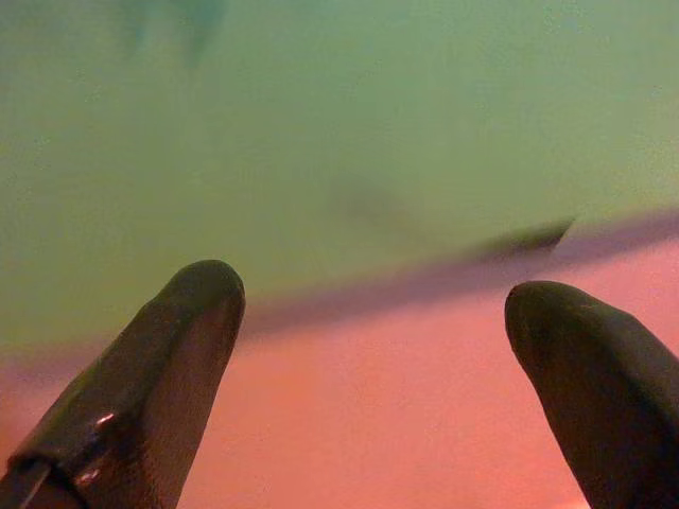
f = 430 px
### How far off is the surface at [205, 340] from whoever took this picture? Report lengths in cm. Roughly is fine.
8 centimeters

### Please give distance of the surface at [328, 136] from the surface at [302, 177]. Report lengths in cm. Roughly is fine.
2 centimeters

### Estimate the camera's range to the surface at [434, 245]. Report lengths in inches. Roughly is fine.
10 inches

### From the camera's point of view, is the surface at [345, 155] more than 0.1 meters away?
yes

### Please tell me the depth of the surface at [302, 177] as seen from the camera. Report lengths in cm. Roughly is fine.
21 centimeters

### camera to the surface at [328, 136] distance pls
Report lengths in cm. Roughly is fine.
20 centimeters

